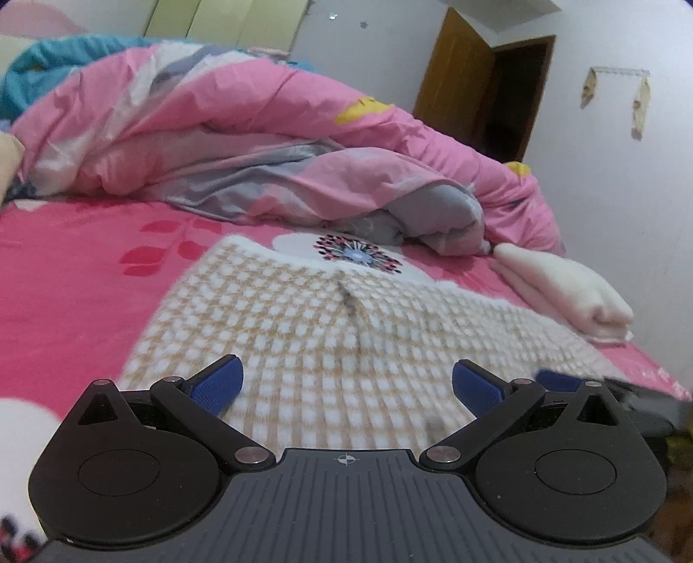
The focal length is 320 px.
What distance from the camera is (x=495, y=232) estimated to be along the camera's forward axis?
735mm

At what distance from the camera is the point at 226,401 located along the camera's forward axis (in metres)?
0.120

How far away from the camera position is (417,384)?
180 mm

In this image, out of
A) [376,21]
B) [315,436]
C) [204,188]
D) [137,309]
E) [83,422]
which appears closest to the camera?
[83,422]

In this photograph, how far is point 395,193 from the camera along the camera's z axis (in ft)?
1.667

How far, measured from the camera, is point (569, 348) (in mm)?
294

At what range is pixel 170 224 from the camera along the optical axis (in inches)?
15.06

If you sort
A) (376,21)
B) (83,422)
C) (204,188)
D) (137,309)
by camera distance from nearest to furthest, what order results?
1. (83,422)
2. (137,309)
3. (204,188)
4. (376,21)

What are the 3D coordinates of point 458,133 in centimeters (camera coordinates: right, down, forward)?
(92.6, -126.5, 238.9)

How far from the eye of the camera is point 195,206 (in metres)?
0.438

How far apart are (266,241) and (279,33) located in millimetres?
2012

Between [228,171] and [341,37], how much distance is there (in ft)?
7.738

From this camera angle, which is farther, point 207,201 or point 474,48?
point 474,48

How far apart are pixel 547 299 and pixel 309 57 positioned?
2.441 m

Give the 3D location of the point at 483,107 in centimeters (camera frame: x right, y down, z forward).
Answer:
(118.8, -156.0, 236.7)

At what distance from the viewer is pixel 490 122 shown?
2.294m

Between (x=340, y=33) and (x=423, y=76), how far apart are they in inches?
29.76

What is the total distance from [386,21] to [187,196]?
2.572 meters

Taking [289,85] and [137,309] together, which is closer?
[137,309]

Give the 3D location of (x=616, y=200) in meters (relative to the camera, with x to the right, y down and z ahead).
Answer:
(1.333, -0.424, 1.162)

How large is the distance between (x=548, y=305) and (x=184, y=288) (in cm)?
55.8

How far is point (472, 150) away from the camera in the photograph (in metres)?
0.688

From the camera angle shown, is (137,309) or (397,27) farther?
(397,27)
